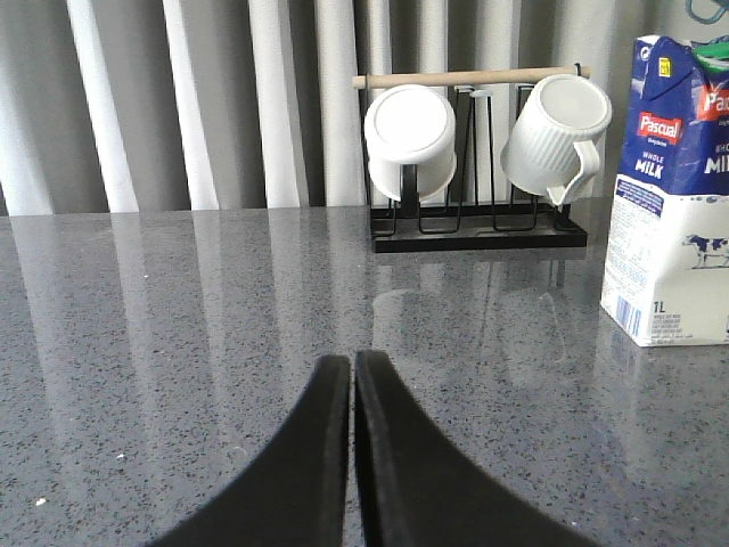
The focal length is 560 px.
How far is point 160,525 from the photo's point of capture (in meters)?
0.26

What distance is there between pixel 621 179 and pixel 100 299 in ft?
1.49

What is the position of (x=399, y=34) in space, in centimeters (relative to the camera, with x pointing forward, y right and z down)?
(72.2, 4.4, -27.5)

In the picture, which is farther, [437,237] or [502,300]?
[437,237]

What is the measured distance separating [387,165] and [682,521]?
378 mm

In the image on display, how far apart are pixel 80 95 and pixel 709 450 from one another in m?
0.81

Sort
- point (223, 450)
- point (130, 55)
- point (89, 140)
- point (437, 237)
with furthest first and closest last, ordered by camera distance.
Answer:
point (89, 140), point (130, 55), point (437, 237), point (223, 450)

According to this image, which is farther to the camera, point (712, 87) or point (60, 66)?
point (60, 66)

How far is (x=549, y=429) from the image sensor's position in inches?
12.34

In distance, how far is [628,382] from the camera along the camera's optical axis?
352 mm

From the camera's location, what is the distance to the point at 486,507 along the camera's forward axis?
0.213 ft

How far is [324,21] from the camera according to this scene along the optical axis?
68.9 cm

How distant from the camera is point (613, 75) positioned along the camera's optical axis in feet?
2.38

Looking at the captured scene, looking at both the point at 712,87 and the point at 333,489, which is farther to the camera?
the point at 712,87

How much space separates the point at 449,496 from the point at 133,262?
0.59 meters

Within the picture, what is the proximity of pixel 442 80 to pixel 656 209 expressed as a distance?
288mm

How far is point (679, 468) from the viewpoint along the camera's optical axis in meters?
0.28

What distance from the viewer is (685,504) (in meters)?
0.26

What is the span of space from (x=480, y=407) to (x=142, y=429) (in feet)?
0.65

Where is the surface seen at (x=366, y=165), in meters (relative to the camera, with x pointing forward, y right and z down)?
(0.766, 0.001, -0.113)

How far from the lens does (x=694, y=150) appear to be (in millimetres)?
340

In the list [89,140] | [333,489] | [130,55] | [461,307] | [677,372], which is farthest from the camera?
[89,140]

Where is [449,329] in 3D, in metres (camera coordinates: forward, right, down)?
(0.425, 0.064, 0.062)
